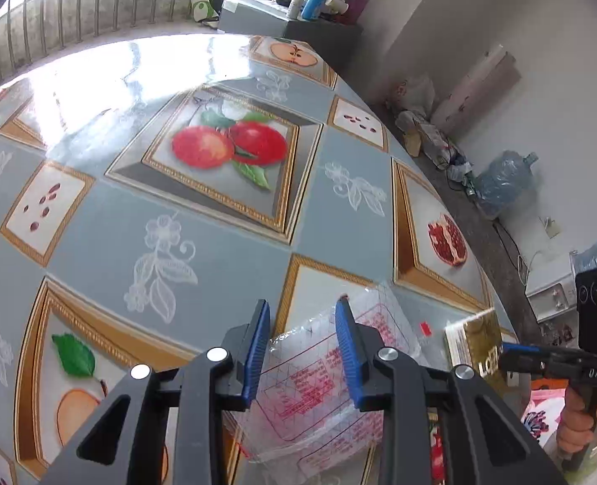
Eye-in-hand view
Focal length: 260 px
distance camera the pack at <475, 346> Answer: Approximately 13.5 cm.
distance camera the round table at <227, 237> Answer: Approximately 14.1 cm.
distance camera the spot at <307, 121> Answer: Approximately 21.3 cm.
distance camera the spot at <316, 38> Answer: Approximately 75.7 cm.
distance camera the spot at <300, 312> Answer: Approximately 13.6 cm.
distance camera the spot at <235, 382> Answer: Approximately 6.9 cm.
